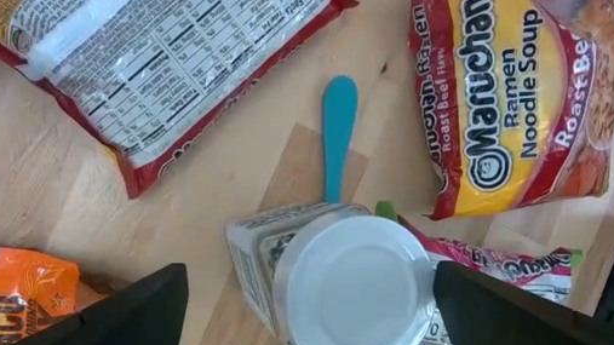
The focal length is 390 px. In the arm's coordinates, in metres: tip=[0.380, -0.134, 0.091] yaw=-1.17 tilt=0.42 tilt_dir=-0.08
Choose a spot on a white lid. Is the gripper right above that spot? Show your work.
White lid: at (359, 294)
Where the gripper would land: (318, 280)
Gap right in the image ≈ 0.010 m
Gap up in the image ≈ -0.003 m
Image right, in the arm's axes = (cos(yaw), sin(yaw)) = (cos(-1.17), sin(-1.17)) = (0.390, -0.921)
Image up, in the arm's axes = (-sin(yaw), cos(yaw)) = (0.921, 0.390)
Move = gap right * image right + gap up * image up = 0.010 * (0.390, -0.921) + (-0.003) * (0.921, 0.390) = (0.001, -0.010) m
Goal = tip + move = (0.380, -0.134) + (0.001, -0.010) = (0.381, -0.144) m
Distance to move = sqrt(0.001^2 + (-0.010)^2) = 0.010 m
Lined up (within 0.02 m)? 0.010 < 0.02, so yes
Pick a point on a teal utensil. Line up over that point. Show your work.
Teal utensil: at (337, 113)
Where the gripper would land: (318, 280)
Gap right in the image ≈ 0.040 m
Gap up in the image ≈ 0.074 m
Image right, in the arm's axes = (cos(yaw), sin(yaw)) = (cos(-1.17), sin(-1.17)) = (0.390, -0.921)
Image up, in the arm's axes = (-sin(yaw), cos(yaw)) = (0.921, 0.390)
Move = gap right * image right + gap up * image up = 0.040 * (0.390, -0.921) + 0.074 * (0.921, 0.390) = (0.084, -0.008) m
Goal = tip + move = (0.380, -0.134) + (0.084, -0.008) = (0.464, -0.142) m
Distance to move = sqrt(0.084^2 + (-0.008)^2) = 0.084 m
Lined up before the move (within 0.02 m)? 0.084 >= 0.02, so no
